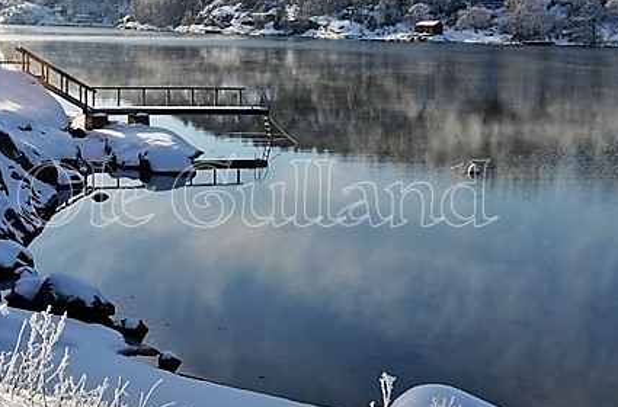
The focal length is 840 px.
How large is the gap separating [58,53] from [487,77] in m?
36.6

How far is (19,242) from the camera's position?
17765 millimetres

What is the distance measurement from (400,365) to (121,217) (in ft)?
35.9

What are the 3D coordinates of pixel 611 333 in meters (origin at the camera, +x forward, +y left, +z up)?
(14.47, -5.00, -2.17)

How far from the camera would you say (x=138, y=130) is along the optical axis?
32485 mm

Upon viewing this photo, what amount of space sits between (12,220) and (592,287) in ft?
40.4

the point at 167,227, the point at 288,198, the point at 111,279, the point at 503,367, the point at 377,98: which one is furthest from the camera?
the point at 377,98

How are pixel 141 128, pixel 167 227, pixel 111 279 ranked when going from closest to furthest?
pixel 111 279 → pixel 167 227 → pixel 141 128

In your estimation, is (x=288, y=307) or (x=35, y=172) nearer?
(x=288, y=307)

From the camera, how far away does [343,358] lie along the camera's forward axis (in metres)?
13.0

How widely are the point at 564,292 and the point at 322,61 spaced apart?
58109 millimetres

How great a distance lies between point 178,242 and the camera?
63.8 feet

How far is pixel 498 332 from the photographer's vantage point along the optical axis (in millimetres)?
14350

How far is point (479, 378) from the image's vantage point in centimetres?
1246

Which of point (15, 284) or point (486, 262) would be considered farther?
point (486, 262)

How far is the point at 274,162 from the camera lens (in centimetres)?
3067

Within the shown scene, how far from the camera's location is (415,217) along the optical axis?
22.3 meters

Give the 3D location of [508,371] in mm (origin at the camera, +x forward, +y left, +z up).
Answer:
(12789, -2938, -2506)

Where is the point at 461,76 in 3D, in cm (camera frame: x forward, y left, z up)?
(6011, -1058, 893)

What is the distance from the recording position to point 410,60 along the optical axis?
2964 inches

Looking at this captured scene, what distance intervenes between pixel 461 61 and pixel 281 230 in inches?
2232

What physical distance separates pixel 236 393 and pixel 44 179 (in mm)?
16154

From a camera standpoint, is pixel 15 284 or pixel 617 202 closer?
pixel 15 284
